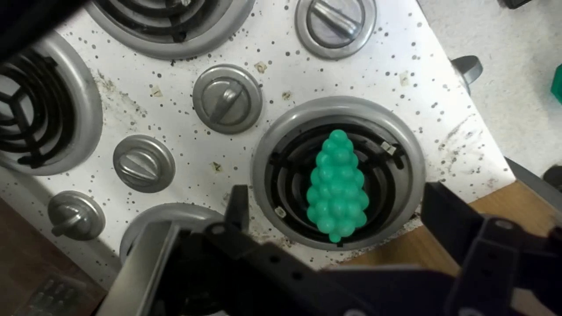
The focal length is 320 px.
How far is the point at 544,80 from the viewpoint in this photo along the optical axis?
2.517 feet

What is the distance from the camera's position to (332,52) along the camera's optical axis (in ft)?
0.732

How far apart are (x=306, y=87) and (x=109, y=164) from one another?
185 millimetres

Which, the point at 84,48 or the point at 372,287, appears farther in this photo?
the point at 84,48

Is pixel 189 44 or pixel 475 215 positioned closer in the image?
pixel 475 215

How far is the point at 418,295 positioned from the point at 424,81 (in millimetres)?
181

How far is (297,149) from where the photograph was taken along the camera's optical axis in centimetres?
24.1

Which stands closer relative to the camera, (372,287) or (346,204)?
(372,287)

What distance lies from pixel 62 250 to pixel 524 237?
0.380m

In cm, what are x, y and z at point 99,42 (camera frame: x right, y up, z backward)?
(-13.6, 8.8, -24.3)

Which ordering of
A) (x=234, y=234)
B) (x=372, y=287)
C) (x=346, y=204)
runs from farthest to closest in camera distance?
(x=346, y=204), (x=234, y=234), (x=372, y=287)

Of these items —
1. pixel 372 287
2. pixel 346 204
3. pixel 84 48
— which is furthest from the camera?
pixel 84 48

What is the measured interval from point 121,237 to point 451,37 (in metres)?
0.796

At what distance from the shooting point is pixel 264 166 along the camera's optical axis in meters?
0.256

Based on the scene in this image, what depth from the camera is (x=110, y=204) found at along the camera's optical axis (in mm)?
300

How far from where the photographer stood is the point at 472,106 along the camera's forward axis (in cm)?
23.1

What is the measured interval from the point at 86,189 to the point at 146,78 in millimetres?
126

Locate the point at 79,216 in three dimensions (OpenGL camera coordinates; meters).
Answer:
(-0.183, -0.053, -0.292)

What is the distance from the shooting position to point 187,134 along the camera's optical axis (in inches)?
10.39

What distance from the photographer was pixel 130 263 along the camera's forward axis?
0.095m

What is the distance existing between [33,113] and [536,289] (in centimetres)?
32.9

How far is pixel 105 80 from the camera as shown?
254 millimetres

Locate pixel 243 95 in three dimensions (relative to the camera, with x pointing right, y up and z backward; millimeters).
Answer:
(-27, 47, -236)
